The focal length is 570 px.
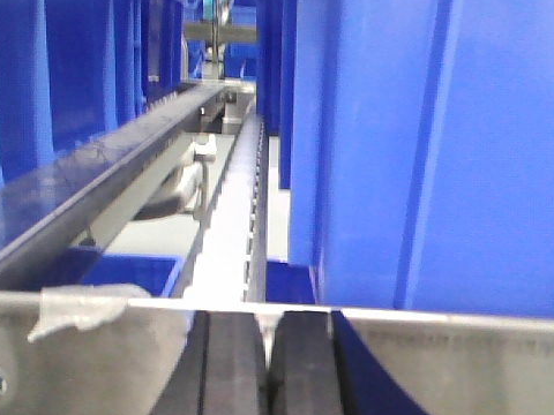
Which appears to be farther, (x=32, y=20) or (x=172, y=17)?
(x=172, y=17)

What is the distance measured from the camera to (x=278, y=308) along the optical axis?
0.182 meters

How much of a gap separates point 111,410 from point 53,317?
34 mm

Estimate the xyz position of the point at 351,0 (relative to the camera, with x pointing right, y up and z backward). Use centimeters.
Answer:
(2.3, 6.4, -17.3)

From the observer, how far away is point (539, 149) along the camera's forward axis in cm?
18.0

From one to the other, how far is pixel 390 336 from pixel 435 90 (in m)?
0.078

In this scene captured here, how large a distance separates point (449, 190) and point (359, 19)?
6.3cm

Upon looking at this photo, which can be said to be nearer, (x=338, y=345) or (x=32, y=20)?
(x=338, y=345)

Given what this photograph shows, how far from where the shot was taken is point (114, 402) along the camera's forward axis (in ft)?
0.572

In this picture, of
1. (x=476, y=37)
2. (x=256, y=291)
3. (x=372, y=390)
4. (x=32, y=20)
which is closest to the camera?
(x=372, y=390)

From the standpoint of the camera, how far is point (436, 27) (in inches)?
6.78

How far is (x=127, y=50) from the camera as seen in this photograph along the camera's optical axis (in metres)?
0.502

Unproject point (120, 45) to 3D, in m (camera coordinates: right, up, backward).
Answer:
(-0.135, 0.140, -0.485)

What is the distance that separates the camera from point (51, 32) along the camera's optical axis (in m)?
0.340

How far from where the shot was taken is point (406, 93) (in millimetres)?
180

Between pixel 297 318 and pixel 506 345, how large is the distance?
3.84 inches

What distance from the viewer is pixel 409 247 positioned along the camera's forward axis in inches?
7.68

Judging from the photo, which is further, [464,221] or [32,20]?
[32,20]

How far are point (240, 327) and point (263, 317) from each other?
79 mm

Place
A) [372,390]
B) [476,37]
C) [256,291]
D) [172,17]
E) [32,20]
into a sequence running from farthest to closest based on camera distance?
[172,17], [32,20], [256,291], [476,37], [372,390]

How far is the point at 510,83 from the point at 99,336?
14.7cm

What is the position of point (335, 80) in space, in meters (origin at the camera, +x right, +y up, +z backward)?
(0.018, 0.039, -0.174)

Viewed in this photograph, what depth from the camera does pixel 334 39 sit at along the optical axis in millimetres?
181
